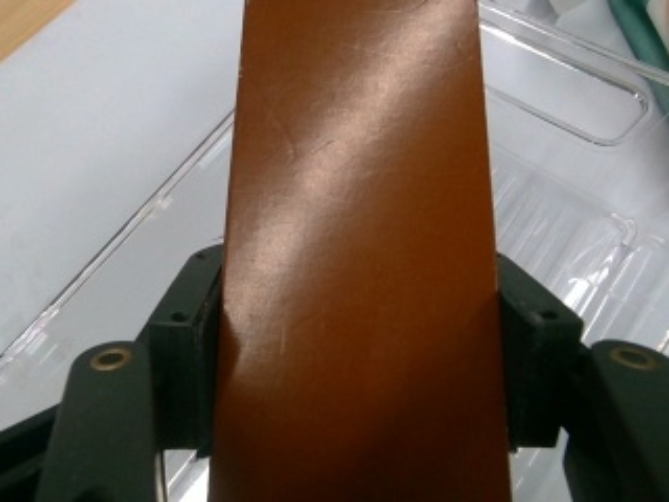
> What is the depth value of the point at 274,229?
8.2 cm
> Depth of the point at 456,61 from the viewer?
9.1 cm
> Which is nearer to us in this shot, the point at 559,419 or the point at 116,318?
The point at 559,419
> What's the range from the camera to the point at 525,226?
22.7 cm
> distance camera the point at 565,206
23.0 cm
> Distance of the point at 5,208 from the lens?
23.9 cm
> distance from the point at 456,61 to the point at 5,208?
25.6 cm
